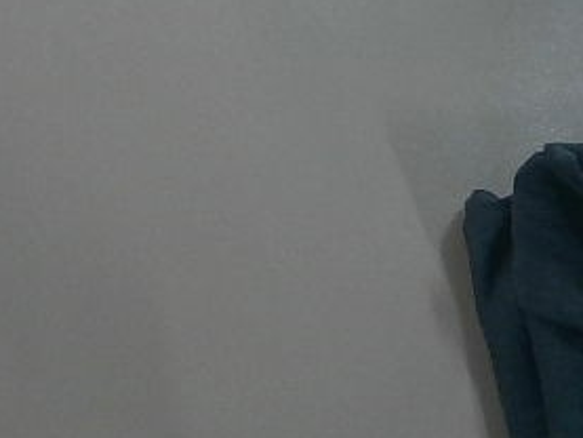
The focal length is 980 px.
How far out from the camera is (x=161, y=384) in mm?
295

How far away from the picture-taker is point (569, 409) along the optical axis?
0.917 feet

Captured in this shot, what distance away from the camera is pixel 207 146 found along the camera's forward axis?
32.0 centimetres

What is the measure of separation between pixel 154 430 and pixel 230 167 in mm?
83

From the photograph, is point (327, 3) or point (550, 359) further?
point (327, 3)

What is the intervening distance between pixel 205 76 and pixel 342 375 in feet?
0.35

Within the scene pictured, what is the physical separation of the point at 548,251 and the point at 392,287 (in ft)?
0.17

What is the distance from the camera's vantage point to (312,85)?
1.081 feet

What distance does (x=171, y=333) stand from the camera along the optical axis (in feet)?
0.98

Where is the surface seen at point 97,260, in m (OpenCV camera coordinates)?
(-0.058, 0.012, 0.305)

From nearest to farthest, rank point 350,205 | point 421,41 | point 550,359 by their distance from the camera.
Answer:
point 550,359 < point 350,205 < point 421,41

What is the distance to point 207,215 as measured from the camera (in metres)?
0.31

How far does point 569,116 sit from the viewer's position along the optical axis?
335 mm

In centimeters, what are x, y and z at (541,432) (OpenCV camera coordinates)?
(7.4, 6.3, 29.1)

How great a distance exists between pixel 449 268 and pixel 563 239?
1.68 inches

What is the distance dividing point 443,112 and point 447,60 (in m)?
0.02

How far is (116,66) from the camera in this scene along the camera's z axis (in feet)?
1.07

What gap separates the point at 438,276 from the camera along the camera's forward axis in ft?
1.03

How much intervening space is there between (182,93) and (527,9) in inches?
5.05

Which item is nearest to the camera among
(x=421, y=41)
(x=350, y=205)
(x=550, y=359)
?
(x=550, y=359)

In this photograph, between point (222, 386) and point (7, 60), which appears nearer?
point (222, 386)

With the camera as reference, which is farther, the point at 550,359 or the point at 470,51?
the point at 470,51

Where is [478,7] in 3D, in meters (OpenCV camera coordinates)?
(0.067, -0.076, 0.345)
